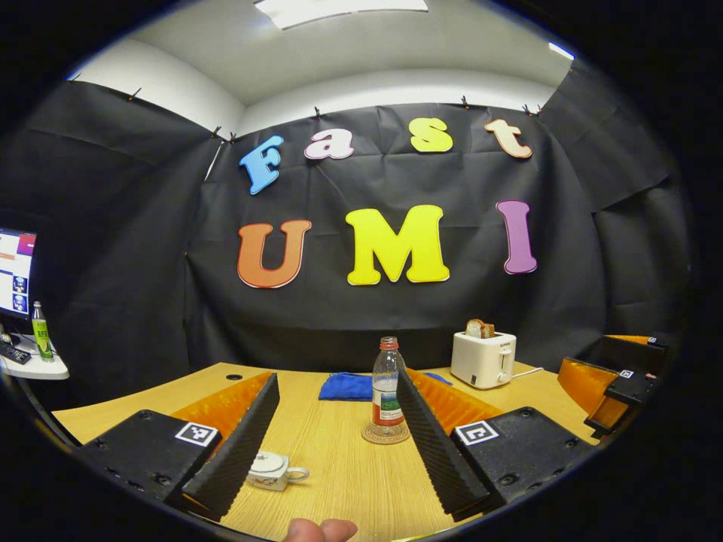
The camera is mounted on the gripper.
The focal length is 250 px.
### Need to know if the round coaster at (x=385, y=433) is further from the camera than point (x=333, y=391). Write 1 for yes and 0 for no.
0

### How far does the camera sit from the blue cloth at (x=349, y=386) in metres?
~0.55m

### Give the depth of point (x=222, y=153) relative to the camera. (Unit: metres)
~0.96m

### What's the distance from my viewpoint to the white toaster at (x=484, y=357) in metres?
~0.49m

